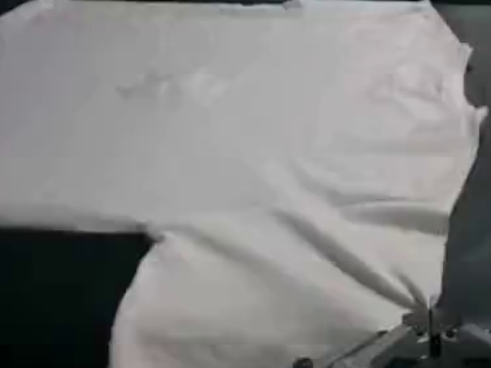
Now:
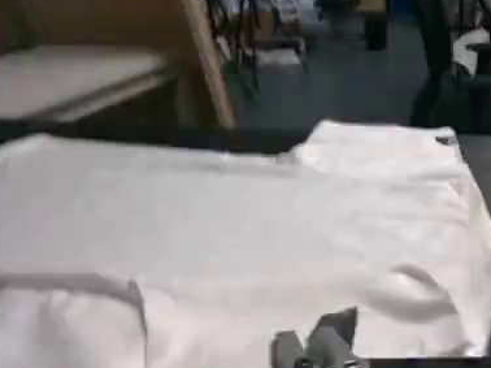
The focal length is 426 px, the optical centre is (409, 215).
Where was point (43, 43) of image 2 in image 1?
out of view
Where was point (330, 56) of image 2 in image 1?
out of view
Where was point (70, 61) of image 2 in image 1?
out of view
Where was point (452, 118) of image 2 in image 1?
hidden
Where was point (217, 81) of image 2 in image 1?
out of view
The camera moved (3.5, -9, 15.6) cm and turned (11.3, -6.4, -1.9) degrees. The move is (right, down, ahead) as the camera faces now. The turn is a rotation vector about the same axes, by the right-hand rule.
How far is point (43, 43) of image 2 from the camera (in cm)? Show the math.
In image 1: out of view, so can't triangulate
Depth ≈ 131.8 cm
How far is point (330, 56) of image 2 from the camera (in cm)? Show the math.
In image 1: out of view, so can't triangulate
Depth ≈ 487.1 cm
